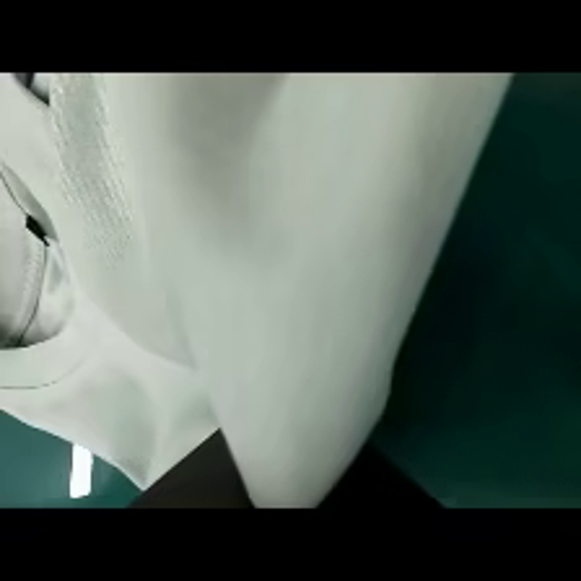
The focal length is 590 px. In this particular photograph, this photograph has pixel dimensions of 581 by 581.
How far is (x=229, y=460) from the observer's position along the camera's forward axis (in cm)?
12.2

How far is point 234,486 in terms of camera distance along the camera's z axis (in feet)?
0.367

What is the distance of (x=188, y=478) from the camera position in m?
0.115
